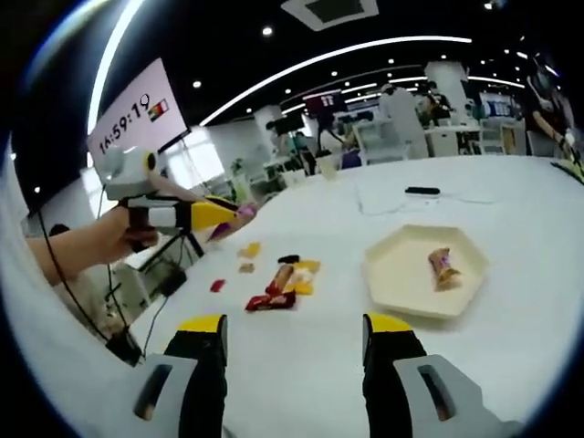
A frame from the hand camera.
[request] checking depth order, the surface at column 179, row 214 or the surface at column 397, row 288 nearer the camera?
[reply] surface at column 179, row 214
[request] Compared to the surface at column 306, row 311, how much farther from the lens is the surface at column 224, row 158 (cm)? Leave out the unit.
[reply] 441.6
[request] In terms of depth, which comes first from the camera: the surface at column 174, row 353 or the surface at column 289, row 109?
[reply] surface at column 174, row 353
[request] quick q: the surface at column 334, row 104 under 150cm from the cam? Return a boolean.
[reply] false
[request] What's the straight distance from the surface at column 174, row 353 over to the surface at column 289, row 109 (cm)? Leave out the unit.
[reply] 587.5
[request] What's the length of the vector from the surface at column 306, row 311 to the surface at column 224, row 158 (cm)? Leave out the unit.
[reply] 518.5
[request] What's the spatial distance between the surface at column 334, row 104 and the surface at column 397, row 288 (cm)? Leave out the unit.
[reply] 287.7
